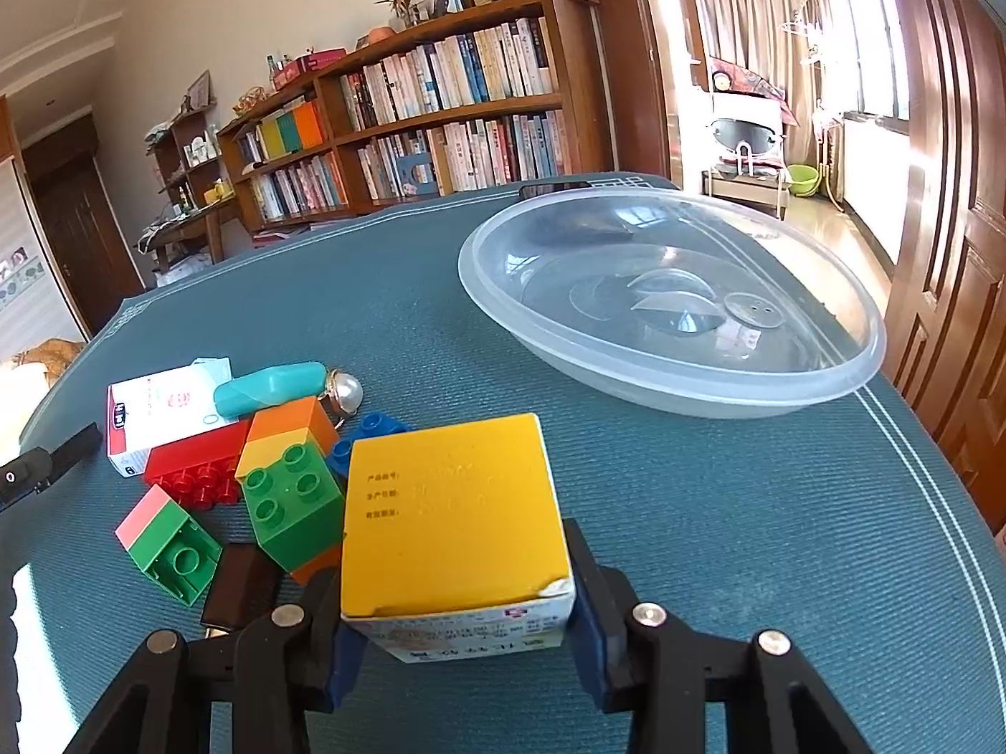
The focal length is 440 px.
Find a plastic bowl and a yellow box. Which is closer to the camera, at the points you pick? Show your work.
Plastic bowl: at (680, 302), depth ≈ 21.6 cm
Yellow box: at (457, 564), depth ≈ 8.2 cm
Depths: 8.2 < 21.6
Closer: yellow box
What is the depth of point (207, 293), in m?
0.428
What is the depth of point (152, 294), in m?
0.519
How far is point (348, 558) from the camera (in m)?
0.085
